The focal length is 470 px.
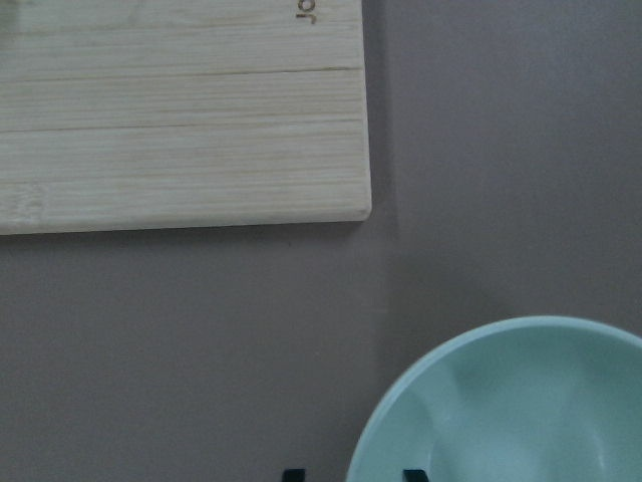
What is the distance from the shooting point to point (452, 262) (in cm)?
20.9

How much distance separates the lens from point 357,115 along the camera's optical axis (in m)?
0.20

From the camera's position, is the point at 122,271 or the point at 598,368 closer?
the point at 598,368

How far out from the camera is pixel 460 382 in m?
0.19

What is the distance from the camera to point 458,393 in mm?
197

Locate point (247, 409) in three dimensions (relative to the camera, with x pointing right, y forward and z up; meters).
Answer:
(-0.032, 0.203, -0.072)

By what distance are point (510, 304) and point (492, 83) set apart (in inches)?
4.03

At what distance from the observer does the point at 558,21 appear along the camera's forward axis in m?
0.22

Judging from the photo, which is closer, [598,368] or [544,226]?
[598,368]

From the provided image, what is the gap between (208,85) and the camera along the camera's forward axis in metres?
0.20

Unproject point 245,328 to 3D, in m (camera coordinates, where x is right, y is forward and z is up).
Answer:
(-0.034, 0.206, -0.038)

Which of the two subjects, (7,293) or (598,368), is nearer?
(598,368)

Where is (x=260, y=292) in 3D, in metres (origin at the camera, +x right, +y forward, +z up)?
(-0.027, 0.208, -0.022)

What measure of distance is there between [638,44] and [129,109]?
0.774 ft

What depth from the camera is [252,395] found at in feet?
0.67

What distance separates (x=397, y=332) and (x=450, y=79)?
0.392ft

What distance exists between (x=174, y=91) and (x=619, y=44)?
8.16 inches

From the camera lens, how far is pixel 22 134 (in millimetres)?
198

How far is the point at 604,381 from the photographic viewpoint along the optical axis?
0.18 m

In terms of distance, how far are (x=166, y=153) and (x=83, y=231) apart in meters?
0.05

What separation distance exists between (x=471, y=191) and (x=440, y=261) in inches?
1.39
